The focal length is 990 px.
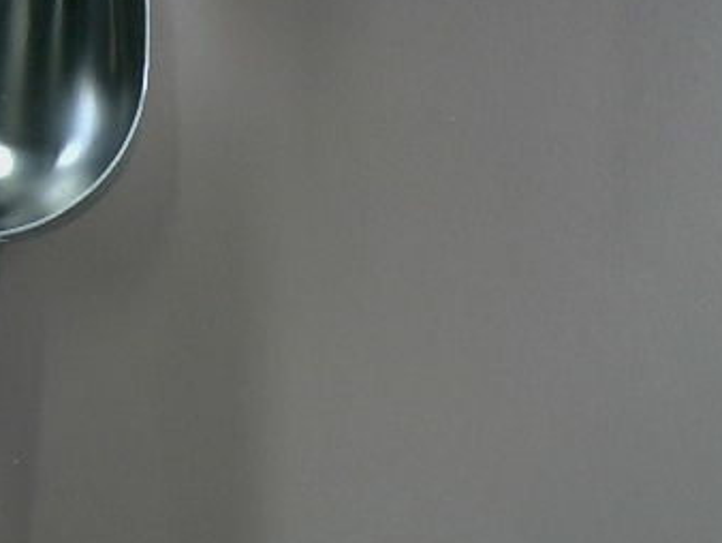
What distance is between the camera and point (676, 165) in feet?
1.017

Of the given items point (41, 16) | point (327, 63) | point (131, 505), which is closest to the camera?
point (41, 16)

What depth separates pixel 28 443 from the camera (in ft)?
1.096

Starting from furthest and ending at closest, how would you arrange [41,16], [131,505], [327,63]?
[131,505], [327,63], [41,16]

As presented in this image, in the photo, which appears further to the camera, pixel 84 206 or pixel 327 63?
pixel 327 63

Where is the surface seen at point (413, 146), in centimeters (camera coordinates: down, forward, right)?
(-4.0, 31.4, 1.7)

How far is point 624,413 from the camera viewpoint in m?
0.320

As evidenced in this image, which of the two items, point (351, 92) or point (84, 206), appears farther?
point (351, 92)

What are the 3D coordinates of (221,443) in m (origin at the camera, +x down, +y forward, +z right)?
(0.057, 0.330, -0.047)

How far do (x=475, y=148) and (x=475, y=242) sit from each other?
0.030 metres

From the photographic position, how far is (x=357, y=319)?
0.322m

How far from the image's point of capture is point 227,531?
33.3 cm

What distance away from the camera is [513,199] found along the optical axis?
12.38 inches

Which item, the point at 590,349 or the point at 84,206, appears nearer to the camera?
the point at 84,206

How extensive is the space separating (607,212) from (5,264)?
0.646ft

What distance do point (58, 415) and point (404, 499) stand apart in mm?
119

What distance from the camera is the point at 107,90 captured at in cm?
29.3

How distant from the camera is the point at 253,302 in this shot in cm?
32.4

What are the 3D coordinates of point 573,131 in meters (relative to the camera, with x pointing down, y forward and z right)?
(-0.044, 0.311, 0.067)

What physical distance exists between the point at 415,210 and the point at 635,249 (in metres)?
0.071

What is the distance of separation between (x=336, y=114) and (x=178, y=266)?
7.1 centimetres

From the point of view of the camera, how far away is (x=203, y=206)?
0.321 meters
